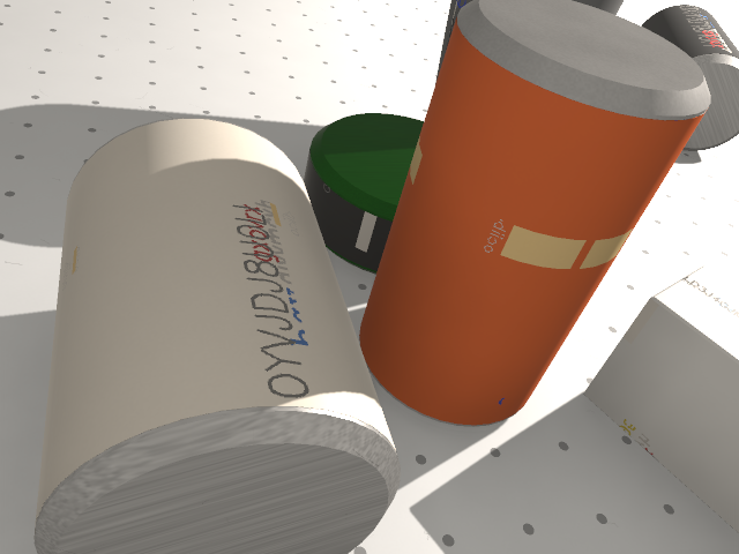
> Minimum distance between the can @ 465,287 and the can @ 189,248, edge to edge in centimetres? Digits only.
1.9
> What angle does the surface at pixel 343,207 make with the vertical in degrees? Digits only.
0
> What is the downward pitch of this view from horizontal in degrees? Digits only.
39
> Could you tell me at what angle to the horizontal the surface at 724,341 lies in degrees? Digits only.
1
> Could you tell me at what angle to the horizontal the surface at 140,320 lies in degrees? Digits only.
30
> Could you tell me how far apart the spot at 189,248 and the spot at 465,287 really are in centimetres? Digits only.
7.5
